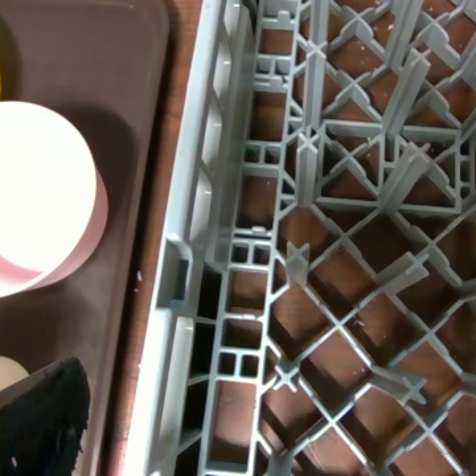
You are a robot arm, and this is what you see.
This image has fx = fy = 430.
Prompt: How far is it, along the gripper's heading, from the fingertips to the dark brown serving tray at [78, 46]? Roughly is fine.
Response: 0.28 metres

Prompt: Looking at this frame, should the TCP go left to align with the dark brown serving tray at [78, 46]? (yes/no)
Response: Yes

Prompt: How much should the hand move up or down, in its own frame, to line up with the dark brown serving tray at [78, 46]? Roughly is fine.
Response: Up: 0.07 metres

